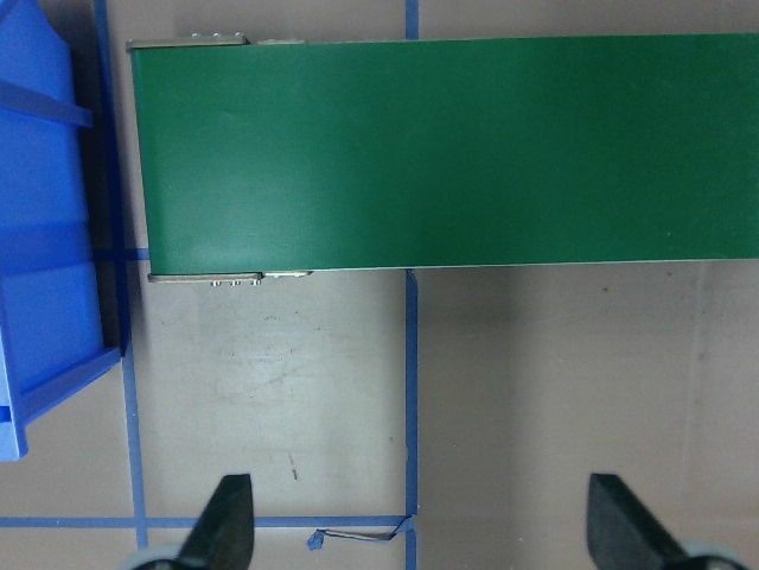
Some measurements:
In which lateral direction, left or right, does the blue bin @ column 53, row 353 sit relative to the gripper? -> Left.
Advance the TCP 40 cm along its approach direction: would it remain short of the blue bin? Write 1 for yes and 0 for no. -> 0
